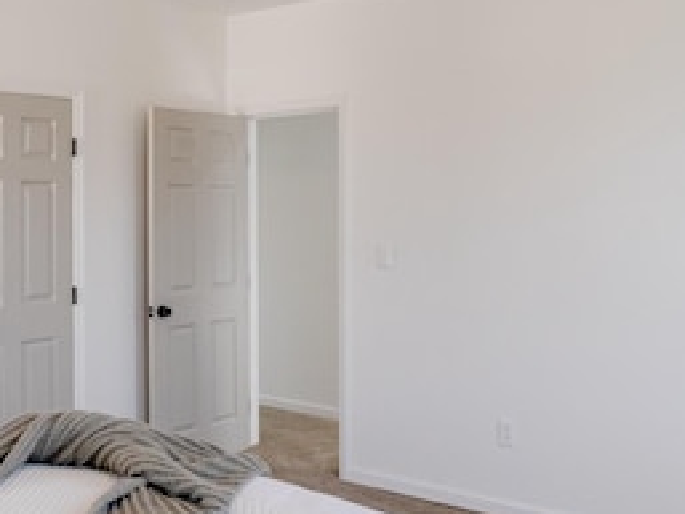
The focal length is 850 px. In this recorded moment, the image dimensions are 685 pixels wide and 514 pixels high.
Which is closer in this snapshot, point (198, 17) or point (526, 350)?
point (526, 350)

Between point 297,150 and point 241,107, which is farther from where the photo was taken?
point 297,150

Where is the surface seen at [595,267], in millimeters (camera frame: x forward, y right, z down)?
(3764, 1075, 38)

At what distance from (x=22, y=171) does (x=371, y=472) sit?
2.30 m

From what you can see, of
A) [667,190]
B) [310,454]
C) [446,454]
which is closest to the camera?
[667,190]

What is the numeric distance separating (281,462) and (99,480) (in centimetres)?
280

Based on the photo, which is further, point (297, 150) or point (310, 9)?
point (297, 150)

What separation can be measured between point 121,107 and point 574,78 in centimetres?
221

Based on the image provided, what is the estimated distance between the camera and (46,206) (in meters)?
3.98

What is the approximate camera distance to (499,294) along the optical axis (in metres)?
4.02

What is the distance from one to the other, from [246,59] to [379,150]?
106 cm

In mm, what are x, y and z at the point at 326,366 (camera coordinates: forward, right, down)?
(6055, -129, 759)

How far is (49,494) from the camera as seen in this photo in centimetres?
204

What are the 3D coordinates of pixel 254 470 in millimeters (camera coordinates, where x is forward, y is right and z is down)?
(2237, -235, 550)

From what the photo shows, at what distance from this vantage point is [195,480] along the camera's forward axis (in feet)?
6.57

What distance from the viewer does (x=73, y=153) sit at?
4.08 metres

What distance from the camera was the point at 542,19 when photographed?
3842 mm

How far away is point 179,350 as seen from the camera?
14.9 ft

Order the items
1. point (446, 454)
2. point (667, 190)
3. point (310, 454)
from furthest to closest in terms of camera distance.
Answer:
point (310, 454), point (446, 454), point (667, 190)

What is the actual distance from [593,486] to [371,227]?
1574 mm

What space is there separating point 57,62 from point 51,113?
0.82 feet

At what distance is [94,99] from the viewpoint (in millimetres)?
4170

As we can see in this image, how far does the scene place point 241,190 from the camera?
4.92 m
